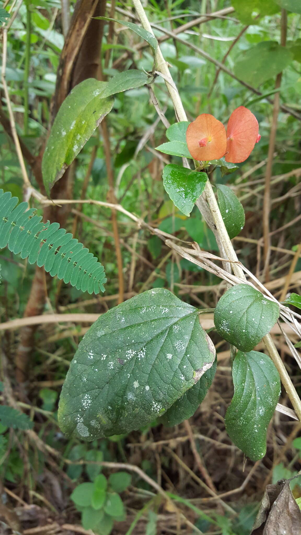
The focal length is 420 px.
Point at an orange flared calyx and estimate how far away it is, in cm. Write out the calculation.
Position in the image: (241, 135)
Opposite edges: (236, 163), (245, 107)
Apparent size = √((245 - 236)² + (163 - 107)²) = 57 px
Real size ≈ 2.2 cm
Depth = focal length × real size / apparent size = 420 × 2.2 / 57 = 16.2 cm
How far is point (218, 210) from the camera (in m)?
0.171
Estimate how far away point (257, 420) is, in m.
0.162
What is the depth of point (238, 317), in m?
0.144
